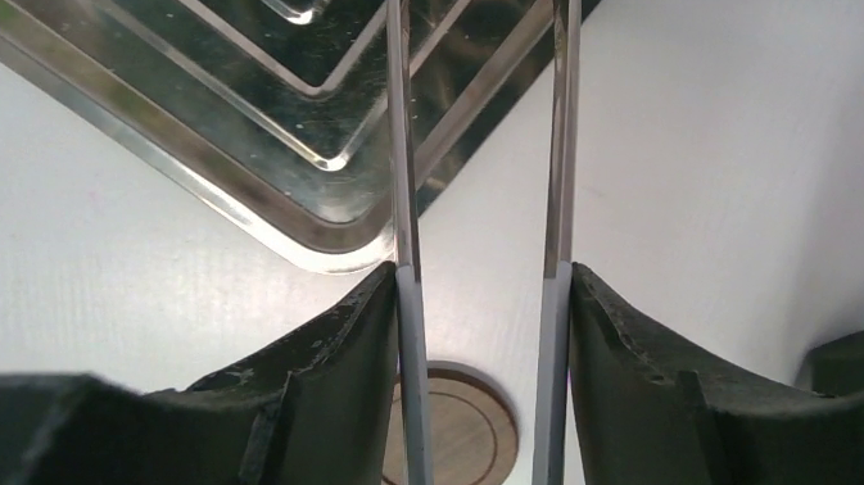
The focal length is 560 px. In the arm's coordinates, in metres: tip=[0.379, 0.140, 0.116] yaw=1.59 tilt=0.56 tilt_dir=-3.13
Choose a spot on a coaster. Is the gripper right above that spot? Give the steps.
Coaster: pixel (456, 440)
Where the gripper would land: (484, 171)
Gap right in the picture ~ -0.015 m
Gap up in the picture ~ -0.145 m
Picture right, in the arm's axes = (cos(yaw), sin(yaw)) = (cos(1.59), sin(1.59)) = (-0.019, 1.000)
Picture up, in the arm's axes = (-sin(yaw), cos(yaw)) = (-1.000, -0.019)
Move = gap right * picture right + gap up * picture up = -0.015 * (-0.019, 1.000) + (-0.145) * (-1.000, -0.019) = (0.145, -0.012) m
Target = tip + move = (0.379, 0.140) + (0.145, -0.012) = (0.524, 0.128) m
Distance to move = sqrt(0.145**2 + (-0.012)**2) = 0.145 m
Lined up (within 0.02 m)? 0.145 >= 0.02, so no
